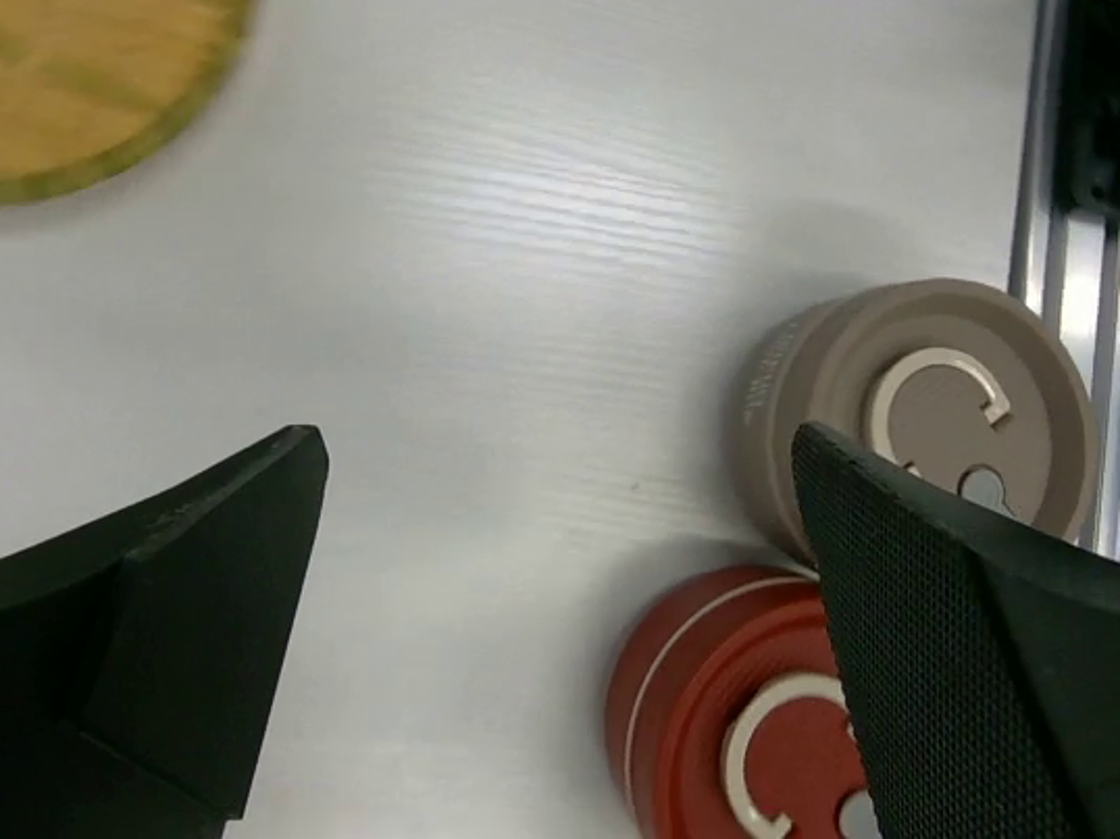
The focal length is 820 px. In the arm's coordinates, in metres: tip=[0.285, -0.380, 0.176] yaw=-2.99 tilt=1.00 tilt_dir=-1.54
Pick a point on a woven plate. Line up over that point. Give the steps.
Woven plate: pixel (34, 9)
Where the gripper would land: (477, 440)
Error right in the image ≈ -0.153 m
Error up in the image ≈ 0.143 m
Image right, in the arm's axes = (cos(yaw), sin(yaw)) = (cos(-2.99), sin(-2.99)) = (-0.989, -0.151)
Image up, in the arm's axes = (-sin(yaw), cos(yaw)) = (0.151, -0.989)
Move = error right · image right + error up · image up = -0.153 · (-0.989, -0.151) + 0.143 · (0.151, -0.989) = (0.173, -0.118) m
New position = tip + move = (0.285, -0.380) + (0.173, -0.118) = (0.458, -0.498) m
Length of the move = √(0.173² + (-0.118)²) = 0.209 m
Lined up before moving (within 0.02 m)? 0.209 ≥ 0.02, so no
